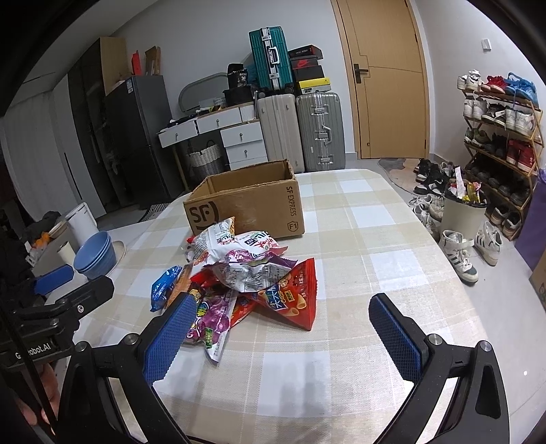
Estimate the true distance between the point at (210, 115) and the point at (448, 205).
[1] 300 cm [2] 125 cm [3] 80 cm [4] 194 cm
4
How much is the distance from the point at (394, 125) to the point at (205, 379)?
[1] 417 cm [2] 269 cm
2
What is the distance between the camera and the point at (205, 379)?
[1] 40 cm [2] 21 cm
2
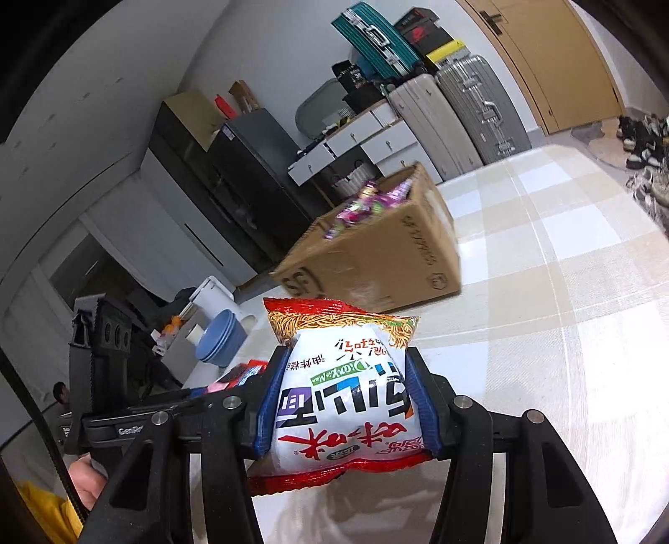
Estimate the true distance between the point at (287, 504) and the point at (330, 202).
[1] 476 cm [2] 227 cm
2
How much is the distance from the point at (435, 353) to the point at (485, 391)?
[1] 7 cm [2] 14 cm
1
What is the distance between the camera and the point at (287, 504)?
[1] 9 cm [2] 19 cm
2
